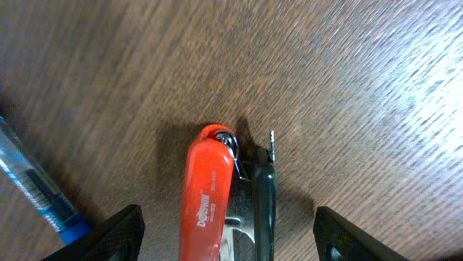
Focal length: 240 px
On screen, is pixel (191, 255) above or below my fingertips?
below
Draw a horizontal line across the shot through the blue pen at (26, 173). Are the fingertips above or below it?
below
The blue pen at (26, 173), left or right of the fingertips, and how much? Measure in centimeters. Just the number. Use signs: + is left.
8.6
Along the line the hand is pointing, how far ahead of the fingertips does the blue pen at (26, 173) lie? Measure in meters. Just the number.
0.010
